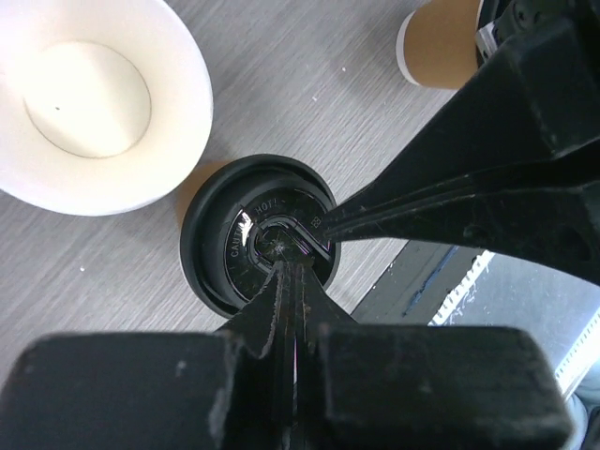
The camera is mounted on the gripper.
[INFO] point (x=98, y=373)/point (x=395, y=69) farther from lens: point (x=395, y=69)
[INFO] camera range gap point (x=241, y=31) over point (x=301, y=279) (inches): 4.9
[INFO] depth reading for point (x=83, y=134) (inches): 8.0
